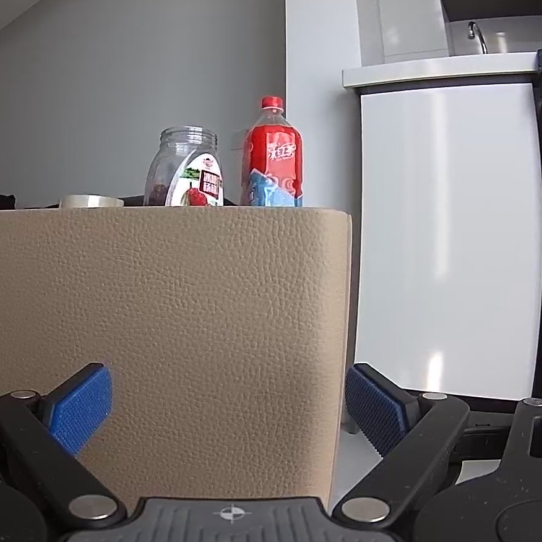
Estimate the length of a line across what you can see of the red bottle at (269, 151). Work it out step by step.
Physical size ≈ 8.0 cm
Edges: (244, 151), (302, 151)
Size in pixels = 302 - 244 = 58 px
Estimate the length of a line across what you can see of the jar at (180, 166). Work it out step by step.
Physical size ≈ 7.0 cm
Edges: (151, 166), (219, 166)
Size in pixels = 219 - 151 = 68 px
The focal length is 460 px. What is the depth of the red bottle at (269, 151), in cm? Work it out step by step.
Depth = focal length · physical size / size in pixels = 460 · 8.0 / 58 = 63.4 cm
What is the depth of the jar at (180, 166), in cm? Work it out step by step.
Depth = focal length · physical size / size in pixels = 460 · 7.0 / 68 = 47.4 cm
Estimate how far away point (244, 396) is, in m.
0.18
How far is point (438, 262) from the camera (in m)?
1.01
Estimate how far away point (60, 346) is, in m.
0.20
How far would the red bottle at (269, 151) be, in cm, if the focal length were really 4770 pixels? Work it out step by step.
Depth = focal length · physical size / size in pixels = 4770 · 8.0 / 58 = 657.9 cm
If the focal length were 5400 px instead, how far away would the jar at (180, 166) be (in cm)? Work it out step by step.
Depth = focal length · physical size / size in pixels = 5400 · 7.0 / 68 = 555.9 cm
